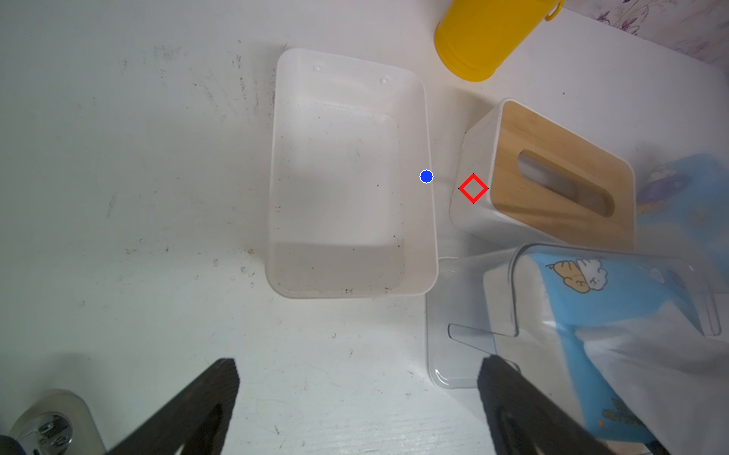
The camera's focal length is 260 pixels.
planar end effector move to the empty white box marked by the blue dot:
Right 5.6 cm / up 2.4 cm.
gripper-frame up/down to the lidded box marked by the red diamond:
Up 0.7 cm.
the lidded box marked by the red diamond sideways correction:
Right 10.8 cm.
